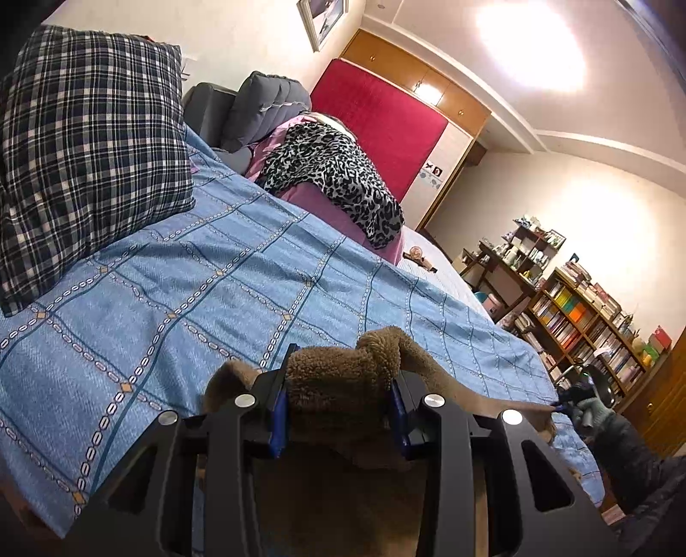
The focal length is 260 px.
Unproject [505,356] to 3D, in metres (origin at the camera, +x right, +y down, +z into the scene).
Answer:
(0.582, 0.258, 0.764)

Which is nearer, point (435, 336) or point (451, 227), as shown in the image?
point (435, 336)

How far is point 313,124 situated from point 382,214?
30.49 inches

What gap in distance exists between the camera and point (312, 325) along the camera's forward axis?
0.428 m

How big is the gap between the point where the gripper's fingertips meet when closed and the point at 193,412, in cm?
16.5

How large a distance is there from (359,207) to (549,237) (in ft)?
9.922

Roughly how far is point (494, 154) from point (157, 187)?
609.3 centimetres

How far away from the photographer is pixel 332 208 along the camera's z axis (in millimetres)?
1067

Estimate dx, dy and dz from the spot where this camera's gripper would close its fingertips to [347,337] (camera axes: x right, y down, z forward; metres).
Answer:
(0.015, 0.061, 0.325)

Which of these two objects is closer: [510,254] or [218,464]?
[218,464]

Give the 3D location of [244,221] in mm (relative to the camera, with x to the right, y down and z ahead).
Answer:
(-220, -141, 572)

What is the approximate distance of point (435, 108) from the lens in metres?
3.136

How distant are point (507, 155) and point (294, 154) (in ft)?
16.021

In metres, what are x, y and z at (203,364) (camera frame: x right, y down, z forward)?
(-0.152, 0.092, 0.259)

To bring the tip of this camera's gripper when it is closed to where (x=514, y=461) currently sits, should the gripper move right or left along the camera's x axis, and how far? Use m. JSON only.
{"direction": "right", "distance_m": 0.044}

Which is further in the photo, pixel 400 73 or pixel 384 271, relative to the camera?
pixel 400 73

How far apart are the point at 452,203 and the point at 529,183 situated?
2153 mm

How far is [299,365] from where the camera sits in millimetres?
97

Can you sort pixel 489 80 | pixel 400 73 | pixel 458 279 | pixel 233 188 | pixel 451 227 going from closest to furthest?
pixel 233 188
pixel 458 279
pixel 489 80
pixel 400 73
pixel 451 227

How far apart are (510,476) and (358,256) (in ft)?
2.272

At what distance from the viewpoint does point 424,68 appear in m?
2.817

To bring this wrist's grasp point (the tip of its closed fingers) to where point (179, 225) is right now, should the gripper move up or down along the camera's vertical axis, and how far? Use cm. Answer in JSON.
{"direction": "up", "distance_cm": 14.0}

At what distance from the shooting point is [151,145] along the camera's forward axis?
0.289 meters

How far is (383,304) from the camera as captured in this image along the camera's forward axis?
64.0 cm

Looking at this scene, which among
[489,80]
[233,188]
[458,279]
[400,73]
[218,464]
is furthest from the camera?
[400,73]

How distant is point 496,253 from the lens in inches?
121.87

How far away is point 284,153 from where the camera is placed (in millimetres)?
1209
